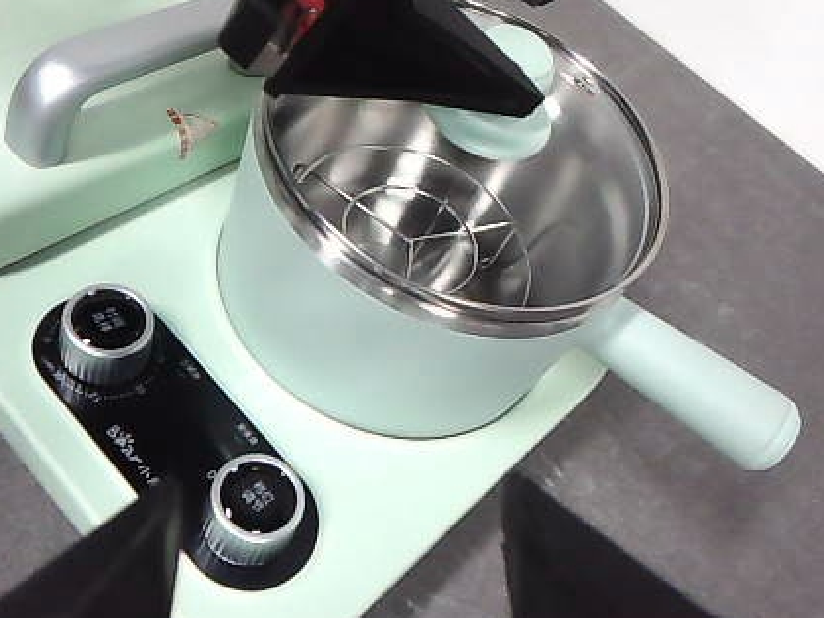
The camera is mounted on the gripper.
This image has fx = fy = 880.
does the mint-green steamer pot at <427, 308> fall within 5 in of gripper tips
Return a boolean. false
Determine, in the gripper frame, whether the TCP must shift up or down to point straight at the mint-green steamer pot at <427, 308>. down
